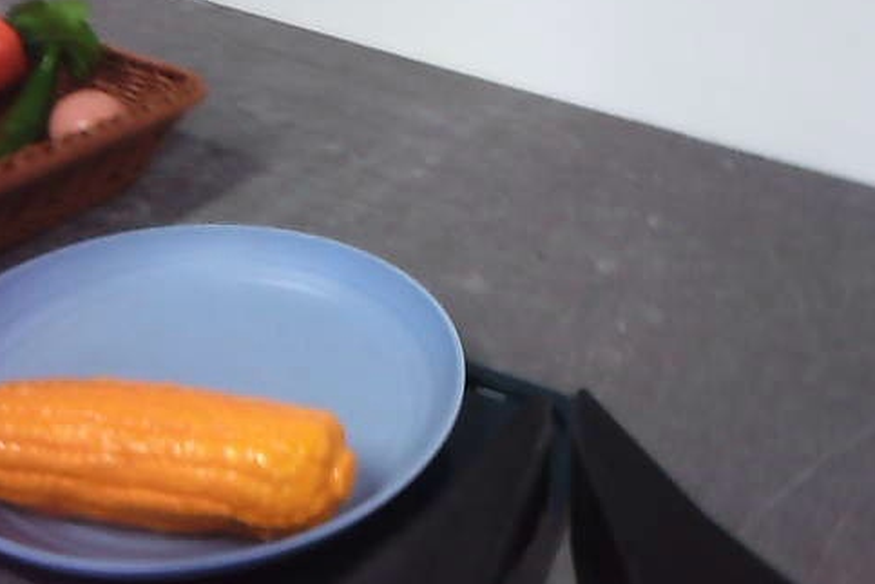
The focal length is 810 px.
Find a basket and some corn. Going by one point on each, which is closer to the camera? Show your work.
Basket: at (17, 194), depth: about 37.6 cm
Corn: at (173, 457), depth: about 25.3 cm
Depths: 25.3 < 37.6
Closer to the camera: corn
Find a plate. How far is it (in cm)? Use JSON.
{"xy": [274, 312], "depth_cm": 38.8}
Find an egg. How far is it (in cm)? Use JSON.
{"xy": [84, 107], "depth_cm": 45.0}
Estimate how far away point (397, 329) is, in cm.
38.3
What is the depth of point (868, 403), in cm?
42.4
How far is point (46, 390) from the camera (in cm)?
26.5
